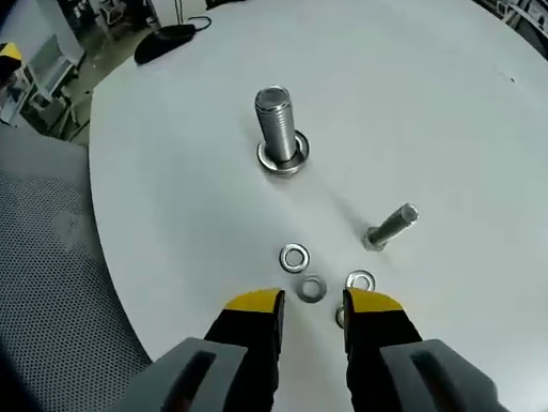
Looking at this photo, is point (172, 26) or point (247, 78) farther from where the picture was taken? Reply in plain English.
Between point (172, 26) and point (247, 78), the object deeper in the scene is point (172, 26).
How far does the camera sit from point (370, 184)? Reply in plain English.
The distance between the lens and point (370, 184) is 16 centimetres.
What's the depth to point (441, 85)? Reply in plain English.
The depth of point (441, 85) is 19 centimetres.
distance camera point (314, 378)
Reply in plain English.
Point (314, 378) is at a depth of 12 centimetres.
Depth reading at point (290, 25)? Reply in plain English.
Seen from the camera, point (290, 25) lies at a depth of 25 centimetres.
